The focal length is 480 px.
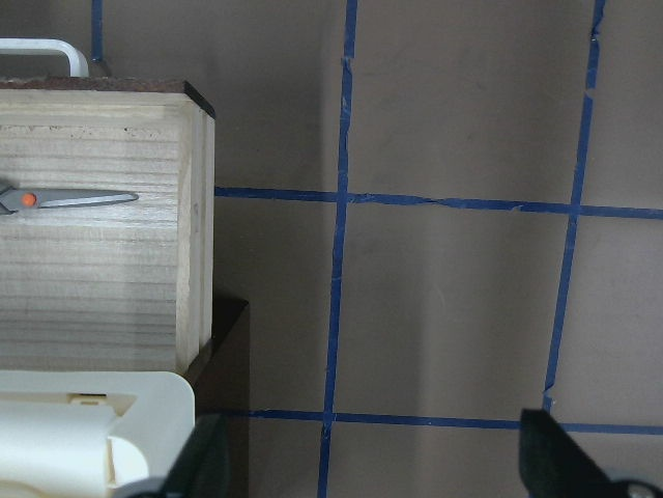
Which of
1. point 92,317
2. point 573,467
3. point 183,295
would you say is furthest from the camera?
point 92,317

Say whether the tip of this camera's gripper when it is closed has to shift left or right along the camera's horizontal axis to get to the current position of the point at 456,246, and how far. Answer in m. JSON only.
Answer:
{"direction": "right", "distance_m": 0.115}

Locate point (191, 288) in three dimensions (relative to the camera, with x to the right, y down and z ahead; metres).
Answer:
(-0.098, 0.027, 0.330)

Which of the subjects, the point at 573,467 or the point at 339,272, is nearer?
the point at 573,467

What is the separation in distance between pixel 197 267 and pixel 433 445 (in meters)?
0.347

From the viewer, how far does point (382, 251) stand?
1.631 ft

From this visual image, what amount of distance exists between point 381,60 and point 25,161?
322 mm

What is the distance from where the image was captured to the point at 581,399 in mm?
525

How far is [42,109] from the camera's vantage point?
336 mm

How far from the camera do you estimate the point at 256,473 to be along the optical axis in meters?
0.538

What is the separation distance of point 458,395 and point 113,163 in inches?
16.09

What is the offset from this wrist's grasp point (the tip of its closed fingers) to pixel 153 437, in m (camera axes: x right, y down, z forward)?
(-0.102, 0.037, 0.082)

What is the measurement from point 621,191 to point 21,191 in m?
0.545

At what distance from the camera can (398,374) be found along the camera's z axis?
1.703 feet

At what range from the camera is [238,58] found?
1.526ft

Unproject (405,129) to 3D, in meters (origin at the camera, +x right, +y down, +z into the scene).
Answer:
(0.071, -0.118, 0.477)

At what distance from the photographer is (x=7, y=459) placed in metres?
0.233

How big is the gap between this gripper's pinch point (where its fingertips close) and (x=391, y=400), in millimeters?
383

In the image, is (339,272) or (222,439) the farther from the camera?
(339,272)

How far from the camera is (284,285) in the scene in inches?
19.79

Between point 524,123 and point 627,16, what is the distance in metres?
0.138

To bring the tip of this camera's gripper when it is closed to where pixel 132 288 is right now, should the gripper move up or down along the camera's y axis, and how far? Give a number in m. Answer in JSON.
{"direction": "up", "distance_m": 0.026}

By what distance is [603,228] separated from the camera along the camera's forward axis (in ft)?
1.621

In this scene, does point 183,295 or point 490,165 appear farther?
point 490,165

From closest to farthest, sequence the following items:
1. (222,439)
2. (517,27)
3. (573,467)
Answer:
(573,467)
(222,439)
(517,27)

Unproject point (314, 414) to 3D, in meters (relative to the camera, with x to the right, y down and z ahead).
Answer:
(-0.021, 0.181, 0.527)

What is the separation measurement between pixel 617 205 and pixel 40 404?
0.519 m
